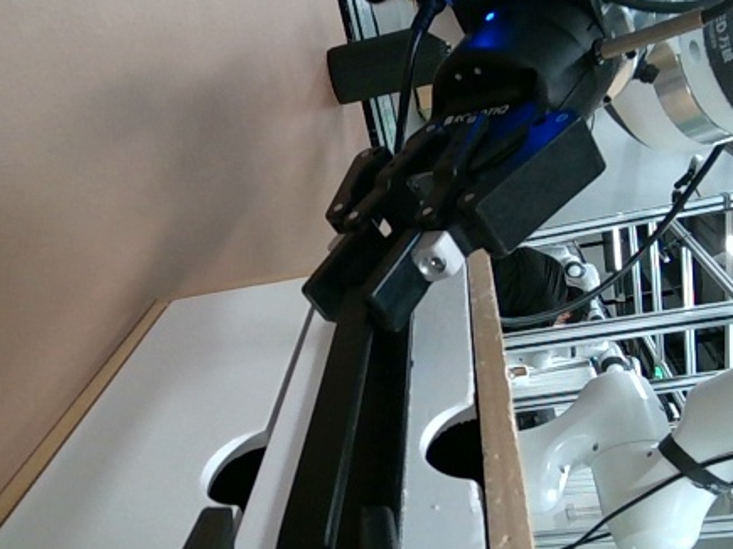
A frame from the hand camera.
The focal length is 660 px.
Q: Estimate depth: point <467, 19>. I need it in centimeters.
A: Somewhere near 31.6 cm.
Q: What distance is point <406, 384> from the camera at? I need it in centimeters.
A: Close to 26.5 cm.
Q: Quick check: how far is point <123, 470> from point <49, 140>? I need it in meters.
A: Roughly 0.180 m.
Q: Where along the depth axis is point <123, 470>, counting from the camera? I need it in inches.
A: I'd estimate 10.4 in.
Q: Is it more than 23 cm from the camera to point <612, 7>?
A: yes
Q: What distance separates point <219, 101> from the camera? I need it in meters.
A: It's roughly 0.589 m from the lens.
